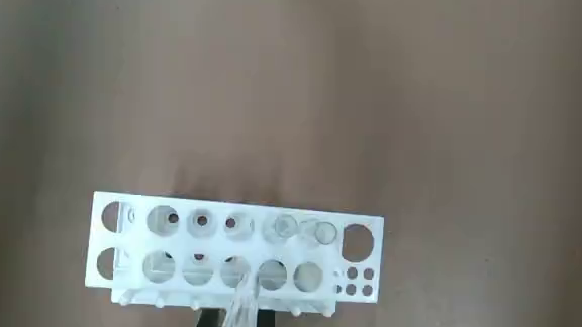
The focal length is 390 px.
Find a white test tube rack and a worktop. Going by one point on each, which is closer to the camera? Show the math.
White test tube rack: at (218, 243), depth ≈ 29.4 cm
Worktop: at (419, 79), depth ≈ 41.8 cm
Comparison: 29.4 < 41.8
Closer to the camera: white test tube rack
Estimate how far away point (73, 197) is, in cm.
36.6
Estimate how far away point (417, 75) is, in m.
0.418
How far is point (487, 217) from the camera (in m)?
0.424
